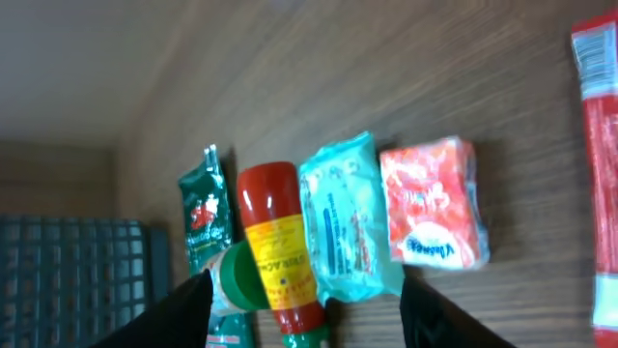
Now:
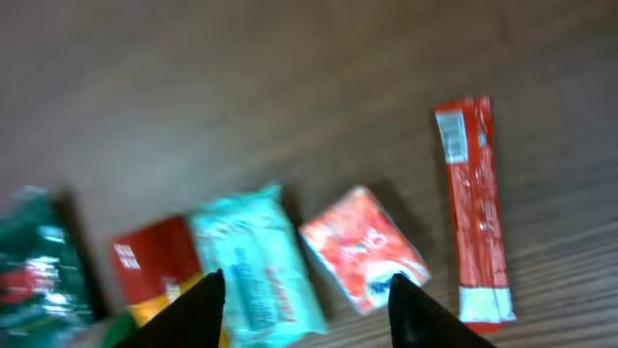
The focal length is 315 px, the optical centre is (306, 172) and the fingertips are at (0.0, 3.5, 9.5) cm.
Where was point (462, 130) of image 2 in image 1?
[610, 49]
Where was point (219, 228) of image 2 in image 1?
[315, 173]
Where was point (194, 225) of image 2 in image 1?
[300, 171]
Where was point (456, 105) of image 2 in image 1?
[604, 19]
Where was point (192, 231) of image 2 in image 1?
[298, 176]
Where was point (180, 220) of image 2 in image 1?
[290, 166]
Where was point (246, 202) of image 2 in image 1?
[341, 149]
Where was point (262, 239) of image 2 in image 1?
[351, 186]
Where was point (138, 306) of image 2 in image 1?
[248, 229]
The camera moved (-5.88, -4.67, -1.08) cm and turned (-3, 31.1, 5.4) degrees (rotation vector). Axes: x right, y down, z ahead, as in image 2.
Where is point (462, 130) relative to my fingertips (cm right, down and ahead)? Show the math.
In image 1: (610, 49)
Lens distortion: small
Corrected for the turn = (610, 49) rotated by (3, -31.1, -5.4) degrees = (372, 50)
Parallax in x = 372 - 462 = -90 px
Pixels from centre = 372 - 306 = 66 px
Depth = (focal length * move right - pixels from centre * move ahead) / parallax = (315 * (-5.88) - 66 * (-1.08)) / (-90) = (-1852.2 - (-71.28)) / (-90) = -1780.92 / (-90) = 19.8 cm
Right of the camera = (x - centre x) * depth / focal length = (462 - 306) * 19.8 / 315 = 9.8 cm
Down from the camera = (y - centre y) * depth / focal length = (130 - 172) * 19.8 / 315 = -2.6 cm
From the fingertips = (right, down, depth) - fingertips = (9.8, -2.6, 19.8) - (0.0, 3.5, 9.5) = (9.8, -6.1, 10.3) cm
If I closed now, would that point be between the fingertips? no
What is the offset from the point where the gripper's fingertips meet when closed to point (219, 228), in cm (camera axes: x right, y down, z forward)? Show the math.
In image 1: (315, 173)
Lens distortion: small
Corrected for the turn = (315, 173) rotated by (3, -31.1, -5.4) degrees = (127, 163)
Parallax in x = 127 - 219 = -92 px
Pixels from centre = 127 - 306 = -179 px
Depth = (focal length * move right - pixels from centre * move ahead) / parallax = (315 * (-5.88) - (-179) * (-1.08)) / (-92) = (-1852.2 - 193.32) / (-92) = -2045.52 / (-92) = 22.2 cm
Right of the camera = (x - centre x) * depth / focal length = (219 - 306) * 22.2 / 315 = -6.1 cm
Down from the camera = (y - centre y) * depth / focal length = (228 - 172) * 22.2 / 315 = 3.9 cm
From the fingertips = (right, down, depth) - fingertips = (-6.1, 3.9, 22.2) - (0.0, 3.5, 9.5) = (-6.1, 0.4, 12.7) cm
If I closed now, would that point be between the fingertips? no
